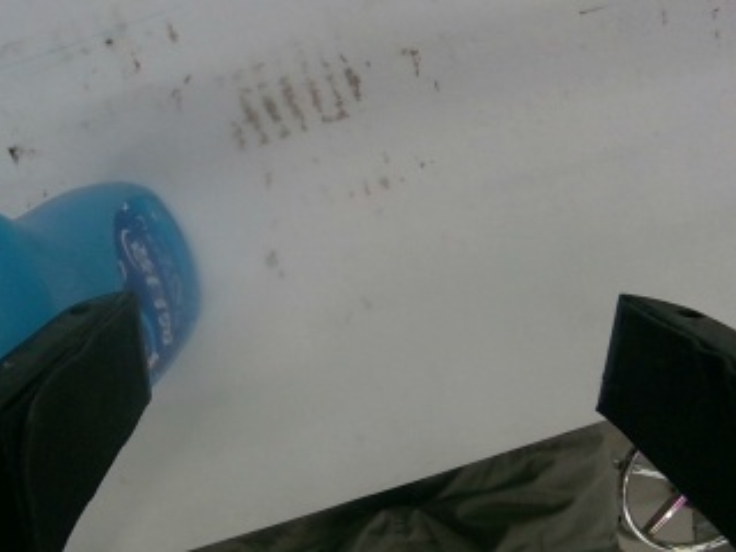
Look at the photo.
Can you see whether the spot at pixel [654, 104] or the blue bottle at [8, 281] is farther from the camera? the spot at pixel [654, 104]
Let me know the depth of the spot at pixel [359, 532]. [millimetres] 431mm
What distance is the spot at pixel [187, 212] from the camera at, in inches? 10.4in
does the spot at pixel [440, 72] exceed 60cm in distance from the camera nope
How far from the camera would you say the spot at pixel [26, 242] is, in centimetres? 11.3cm
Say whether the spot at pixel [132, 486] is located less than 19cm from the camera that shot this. nope
